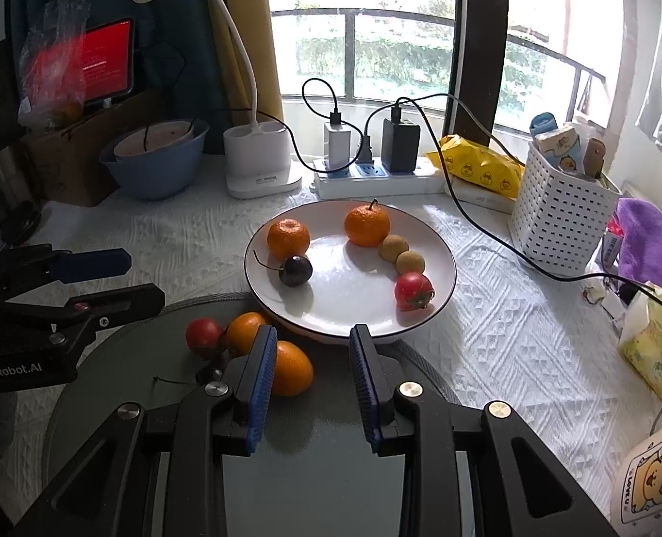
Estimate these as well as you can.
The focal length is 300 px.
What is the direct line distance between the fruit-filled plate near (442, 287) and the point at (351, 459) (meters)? The distance is about 0.144 meters.
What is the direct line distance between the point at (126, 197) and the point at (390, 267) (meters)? The distance is about 0.390 meters.
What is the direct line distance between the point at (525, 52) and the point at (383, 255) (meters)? The distance is about 1.979 meters.
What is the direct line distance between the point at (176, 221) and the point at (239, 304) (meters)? The distance is about 0.164 meters.
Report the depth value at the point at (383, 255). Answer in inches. 10.6 inches, roughly.
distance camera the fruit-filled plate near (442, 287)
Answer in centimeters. 22.5 centimeters or so.
